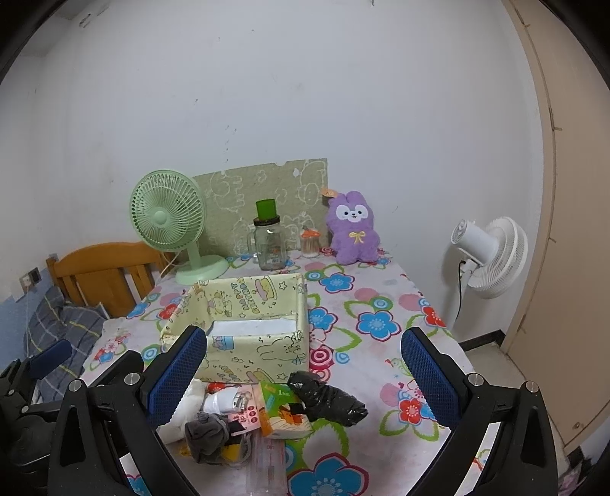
- What is the depth value of point (209, 289)? A rough figure will do.
- Estimated at 399 millimetres.
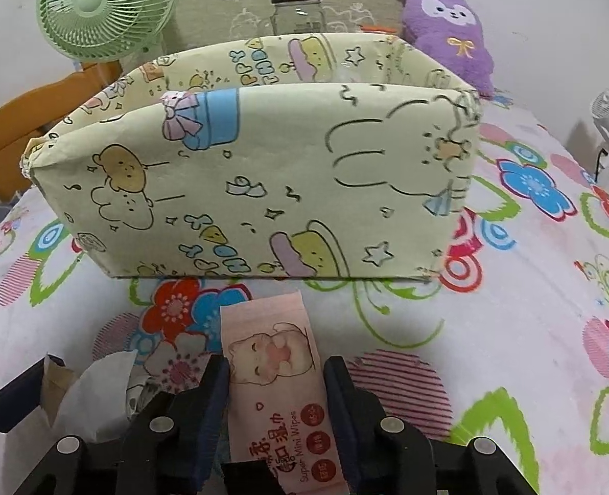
- What is the depth value of point (512, 345)? A rough figure will do.
- Estimated at 124 millimetres.
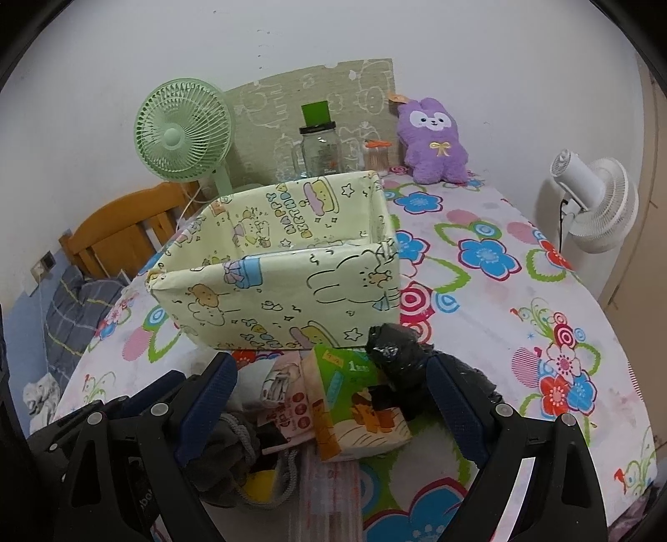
- What is the depth value of point (548, 271)? A rough figure will do.
- Estimated at 223 millimetres.
